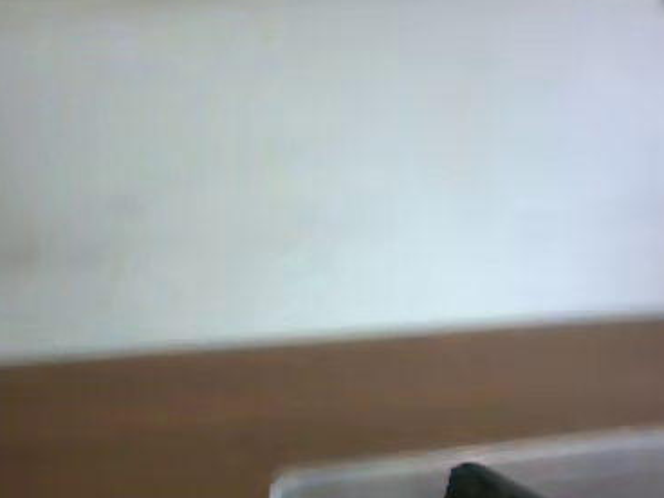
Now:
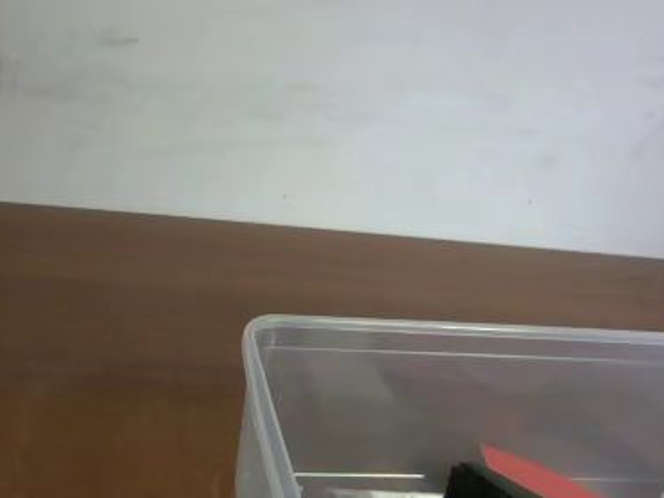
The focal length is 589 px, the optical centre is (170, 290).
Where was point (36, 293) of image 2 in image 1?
[84, 451]
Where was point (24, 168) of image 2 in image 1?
[59, 326]
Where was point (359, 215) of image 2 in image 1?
[377, 322]
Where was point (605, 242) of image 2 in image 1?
[625, 312]
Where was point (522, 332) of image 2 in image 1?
[529, 460]
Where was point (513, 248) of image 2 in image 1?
[534, 330]
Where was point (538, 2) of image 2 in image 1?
[501, 114]
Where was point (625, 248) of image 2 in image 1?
[647, 314]
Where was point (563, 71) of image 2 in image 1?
[540, 167]
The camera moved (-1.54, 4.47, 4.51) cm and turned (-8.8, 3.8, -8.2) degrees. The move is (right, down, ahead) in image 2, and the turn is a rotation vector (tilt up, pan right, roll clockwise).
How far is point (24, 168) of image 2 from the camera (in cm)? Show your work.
Match in image 1: (59, 326)
Lens distortion: small
Without the rotation = (59, 326) rotated by (8.8, -3.8, 8.2) degrees = (20, 216)
Parallax in y = 216 - 168 = 48 px
Pixels from centre = 216 - 290 = -74 px
Depth = (focal length * move down - pixels from centre * move ahead) / parallax = (589 * 4.47 - (-74) * 4.51) / 48 = (2632.83 - (-333.74)) / 48 = 2966.57 / 48 = 61.8 cm
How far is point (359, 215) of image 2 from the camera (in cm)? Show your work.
Match in image 1: (377, 322)
Lens distortion: small
Without the rotation = (377, 322) rotated by (8.8, -3.8, 8.2) degrees = (334, 258)
Parallax in y = 258 - 215 = 43 px
Pixels from centre = 258 - 290 = -32 px
Depth = (focal length * move down - pixels from centre * move ahead) / parallax = (589 * 4.47 - (-32) * 4.51) / 43 = (2632.83 - (-144.32)) / 43 = 2777.15 / 43 = 64.6 cm
